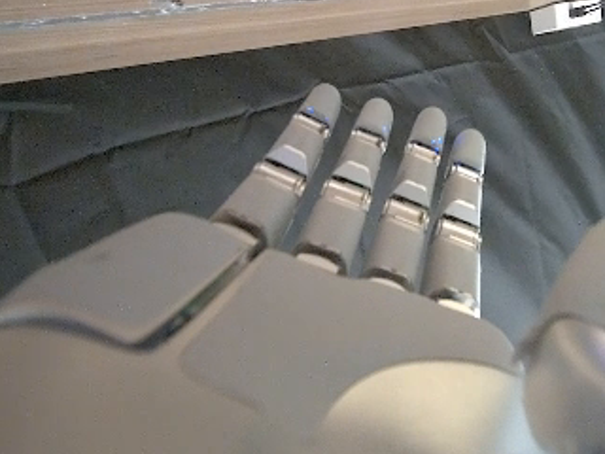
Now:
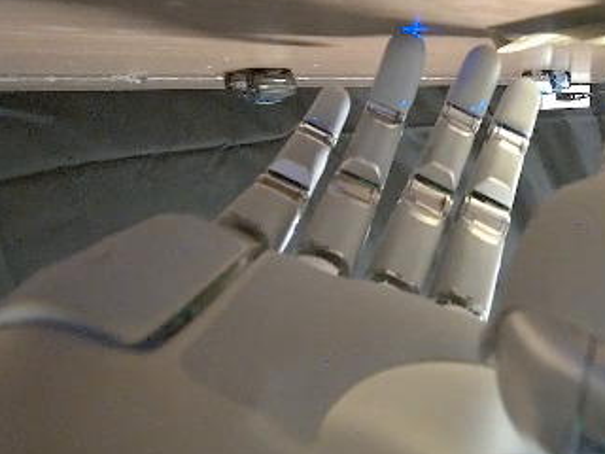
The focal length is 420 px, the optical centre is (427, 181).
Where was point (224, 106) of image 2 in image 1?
[240, 74]
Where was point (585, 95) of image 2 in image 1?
[595, 7]
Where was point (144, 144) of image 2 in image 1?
[167, 122]
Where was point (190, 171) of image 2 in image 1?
[217, 144]
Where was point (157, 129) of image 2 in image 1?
[178, 104]
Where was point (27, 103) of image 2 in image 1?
[41, 93]
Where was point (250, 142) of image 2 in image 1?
[271, 107]
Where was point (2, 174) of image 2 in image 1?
[30, 172]
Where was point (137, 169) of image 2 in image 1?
[164, 148]
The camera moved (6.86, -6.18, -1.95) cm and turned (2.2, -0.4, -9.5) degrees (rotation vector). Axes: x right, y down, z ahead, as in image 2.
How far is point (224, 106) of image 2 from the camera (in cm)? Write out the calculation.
In image 1: (240, 74)
Lens distortion: small, but non-square pixels can throw off triangulation
Depth by eye ≈ 65.3 cm
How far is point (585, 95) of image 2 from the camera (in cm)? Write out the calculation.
In image 1: (595, 7)
Lens distortion: small, but non-square pixels can throw off triangulation
Depth by eye ≈ 92.0 cm
